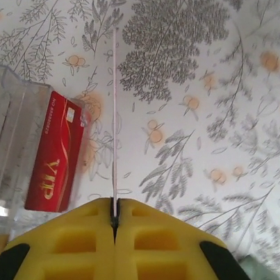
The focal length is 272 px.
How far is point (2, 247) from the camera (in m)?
0.166
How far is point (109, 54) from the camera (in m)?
0.266
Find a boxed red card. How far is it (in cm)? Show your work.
Pixel: (52, 155)
Edges: (45, 211), (70, 102)
Size in the image = sqrt((70 - 45)**2 + (211 - 102)**2) = 112 px
Actual size ~ 8.4 cm
Depth = focal length * actual size / size in the image = 272 * 8.4 / 112 = 20.4 cm
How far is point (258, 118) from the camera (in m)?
0.247
